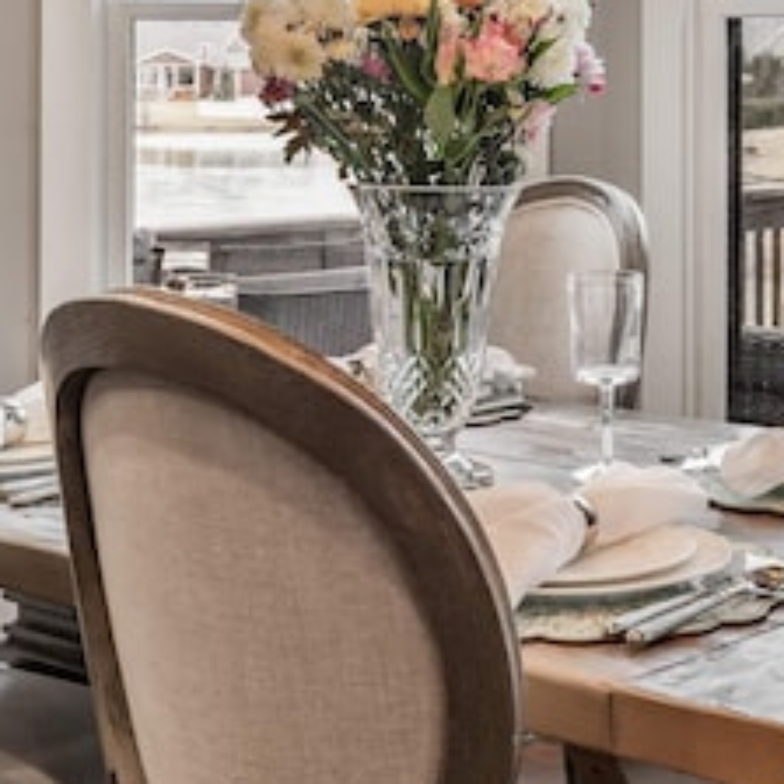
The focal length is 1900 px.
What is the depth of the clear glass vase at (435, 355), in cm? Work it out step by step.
Edges: (465, 185), (465, 490)
Actual size: about 32.7 cm
Size in pixels = 490 - 185 = 305 px
Distance = focal length * actual size / size in pixels = 1900 * 32.7 / 305 = 203.7 cm
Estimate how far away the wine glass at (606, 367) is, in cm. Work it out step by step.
Edges: (608, 270), (606, 465)
Actual size: about 20.9 cm
Size in pixels = sqrt((608 - 606)^2 + (465 - 270)^2) = 195 px
Distance = focal length * actual size / size in pixels = 1900 * 20.9 / 195 = 203.6 cm
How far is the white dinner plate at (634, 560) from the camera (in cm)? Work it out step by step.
Edges: (535, 588), (731, 562)
Actual size: about 16.7 cm
Size in pixels = sqrt((731 - 535)^2 + (588 - 562)^2) = 198 px
Distance = focal length * actual size / size in pixels = 1900 * 16.7 / 198 = 160.3 cm
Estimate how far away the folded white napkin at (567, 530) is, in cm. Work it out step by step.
Edges: (497, 567), (693, 482)
Actual size: about 18.7 cm
Size in pixels = sqrt((693 - 497)^2 + (567 - 482)^2) = 214 px
Distance = focal length * actual size / size in pixels = 1900 * 18.7 / 214 = 166.0 cm
